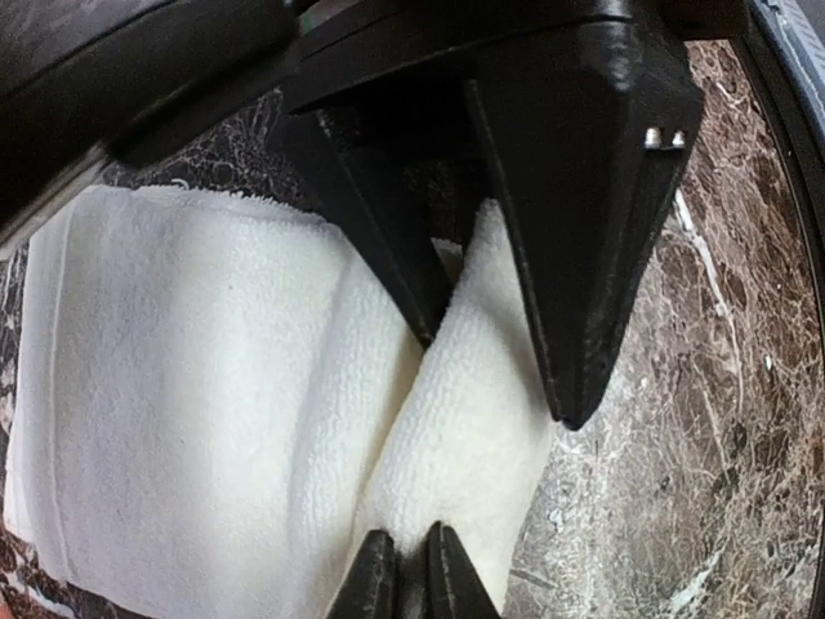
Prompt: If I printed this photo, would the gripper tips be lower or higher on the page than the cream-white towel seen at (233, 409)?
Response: lower

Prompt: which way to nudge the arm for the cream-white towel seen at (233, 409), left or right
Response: left

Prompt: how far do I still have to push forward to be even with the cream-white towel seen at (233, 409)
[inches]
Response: 1.1 in

